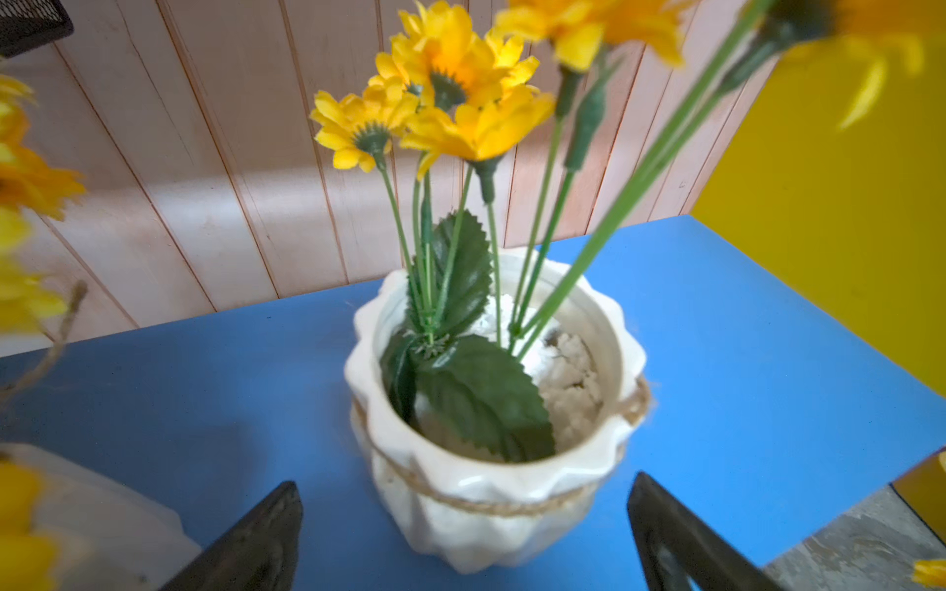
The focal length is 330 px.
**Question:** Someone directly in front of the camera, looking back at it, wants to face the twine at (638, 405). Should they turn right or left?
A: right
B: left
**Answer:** B

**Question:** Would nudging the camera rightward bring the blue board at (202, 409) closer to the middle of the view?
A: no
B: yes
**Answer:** A

